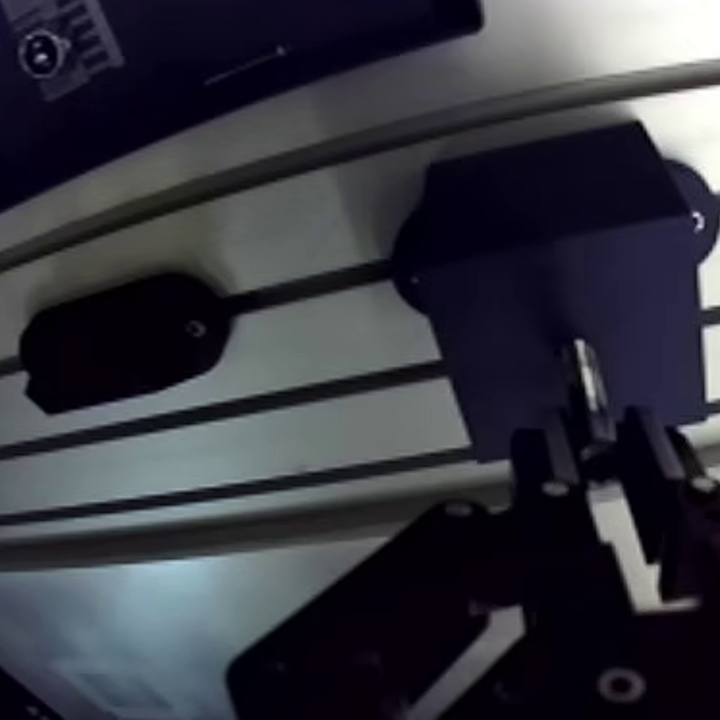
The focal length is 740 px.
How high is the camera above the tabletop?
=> 0.235 m
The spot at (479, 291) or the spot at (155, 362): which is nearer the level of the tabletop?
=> the spot at (155, 362)
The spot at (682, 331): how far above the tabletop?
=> 0.070 m
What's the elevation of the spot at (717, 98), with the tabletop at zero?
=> 0.000 m
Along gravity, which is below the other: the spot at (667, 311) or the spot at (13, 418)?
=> the spot at (13, 418)
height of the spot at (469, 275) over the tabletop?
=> 0.070 m
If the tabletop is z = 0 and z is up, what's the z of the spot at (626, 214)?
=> 0.064 m
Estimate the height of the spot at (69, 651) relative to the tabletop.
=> 0.016 m
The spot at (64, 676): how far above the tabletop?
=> 0.017 m
